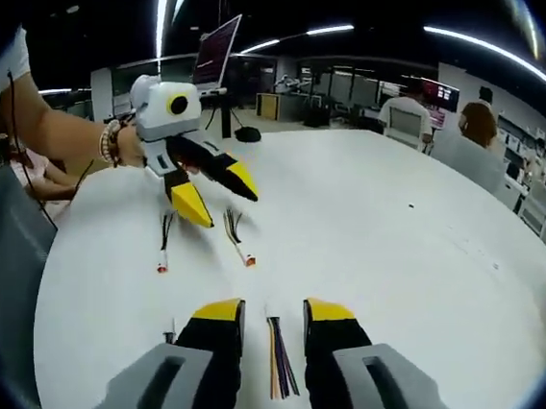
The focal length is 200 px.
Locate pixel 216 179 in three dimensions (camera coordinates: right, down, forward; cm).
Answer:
(-6.4, -2.9, 22.5)

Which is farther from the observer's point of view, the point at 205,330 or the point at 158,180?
the point at 158,180

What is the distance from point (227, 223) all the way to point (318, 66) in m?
5.629

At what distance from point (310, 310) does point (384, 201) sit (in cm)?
29.0

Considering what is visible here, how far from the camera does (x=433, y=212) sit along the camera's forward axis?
29.6 cm

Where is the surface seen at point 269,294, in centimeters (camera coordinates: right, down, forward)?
(-0.3, 7.9, 16.7)

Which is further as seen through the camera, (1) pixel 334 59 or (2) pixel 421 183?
(1) pixel 334 59

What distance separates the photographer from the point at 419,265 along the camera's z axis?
19.3 centimetres

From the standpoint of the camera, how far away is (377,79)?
378.7 centimetres

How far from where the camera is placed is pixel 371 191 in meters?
0.343

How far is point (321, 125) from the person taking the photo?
434.0cm

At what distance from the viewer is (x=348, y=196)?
321 millimetres

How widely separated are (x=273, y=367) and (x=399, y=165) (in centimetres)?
57.6

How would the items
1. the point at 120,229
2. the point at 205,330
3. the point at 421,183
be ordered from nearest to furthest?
the point at 205,330 < the point at 120,229 < the point at 421,183

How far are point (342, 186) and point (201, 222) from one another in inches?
10.33

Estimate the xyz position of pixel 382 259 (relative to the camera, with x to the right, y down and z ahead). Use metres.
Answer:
(0.126, 0.062, 0.203)

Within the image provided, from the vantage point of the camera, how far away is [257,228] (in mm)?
242

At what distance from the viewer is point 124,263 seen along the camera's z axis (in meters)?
0.176

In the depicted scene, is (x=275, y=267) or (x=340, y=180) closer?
(x=275, y=267)

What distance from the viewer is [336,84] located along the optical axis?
14.231 feet

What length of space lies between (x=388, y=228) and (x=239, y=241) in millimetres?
203

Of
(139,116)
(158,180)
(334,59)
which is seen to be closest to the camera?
(139,116)

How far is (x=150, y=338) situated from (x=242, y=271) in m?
0.110
